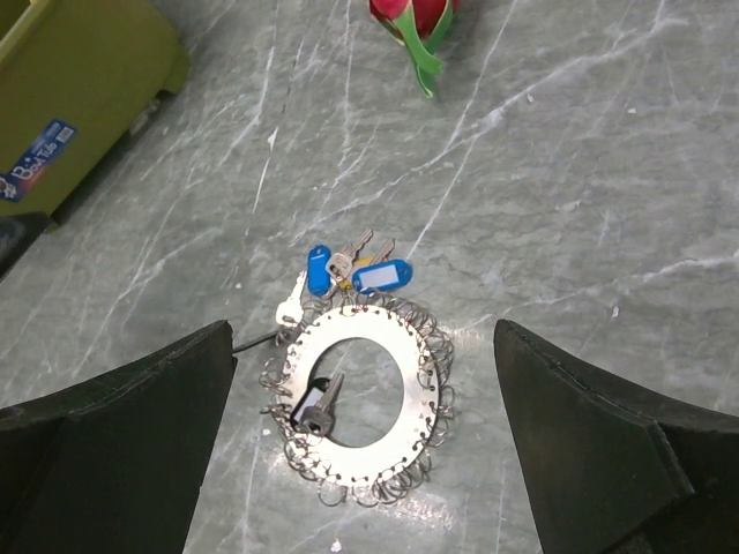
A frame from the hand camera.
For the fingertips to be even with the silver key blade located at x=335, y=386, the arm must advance 86 millimeters.
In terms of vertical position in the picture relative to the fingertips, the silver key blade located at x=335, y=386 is further down.
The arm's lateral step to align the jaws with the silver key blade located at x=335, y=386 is 30 millimeters left.
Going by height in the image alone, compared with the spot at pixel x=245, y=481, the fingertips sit higher.
